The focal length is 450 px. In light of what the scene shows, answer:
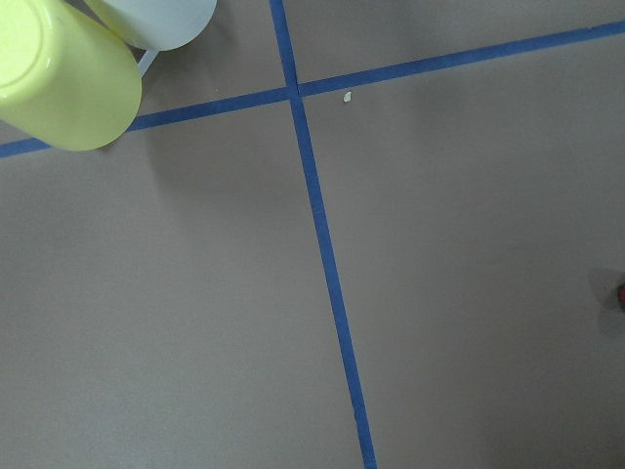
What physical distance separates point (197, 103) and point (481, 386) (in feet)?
1.022

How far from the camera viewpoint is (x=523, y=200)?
1.157 ft

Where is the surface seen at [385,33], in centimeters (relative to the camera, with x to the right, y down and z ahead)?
(5.4, -15.3, 34.2)

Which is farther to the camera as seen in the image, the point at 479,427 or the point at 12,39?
the point at 479,427

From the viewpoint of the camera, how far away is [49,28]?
185 millimetres

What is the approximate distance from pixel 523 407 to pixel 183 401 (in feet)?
0.887

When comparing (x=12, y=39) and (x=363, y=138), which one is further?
(x=363, y=138)

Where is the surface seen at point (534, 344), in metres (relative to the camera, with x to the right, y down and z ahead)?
(0.176, 0.085, 0.360)

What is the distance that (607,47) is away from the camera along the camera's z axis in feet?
1.141

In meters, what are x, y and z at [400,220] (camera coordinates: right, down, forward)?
(0.068, -0.013, 0.350)

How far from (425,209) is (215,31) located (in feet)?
0.679

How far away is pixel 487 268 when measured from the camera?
1.165ft

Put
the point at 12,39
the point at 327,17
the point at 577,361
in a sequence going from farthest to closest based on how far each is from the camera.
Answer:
the point at 577,361
the point at 327,17
the point at 12,39

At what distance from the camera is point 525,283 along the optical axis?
35.7 cm

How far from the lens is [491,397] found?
1.186 ft

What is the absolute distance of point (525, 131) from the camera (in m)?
0.350

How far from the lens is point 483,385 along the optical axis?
1.184ft

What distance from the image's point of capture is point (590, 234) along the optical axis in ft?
1.169

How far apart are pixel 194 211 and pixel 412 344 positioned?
0.198 meters

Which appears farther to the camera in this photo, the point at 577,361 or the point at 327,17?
the point at 577,361

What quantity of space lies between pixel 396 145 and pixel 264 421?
238 millimetres

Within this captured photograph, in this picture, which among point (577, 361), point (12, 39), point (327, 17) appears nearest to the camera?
point (12, 39)

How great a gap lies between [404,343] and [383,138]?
160mm
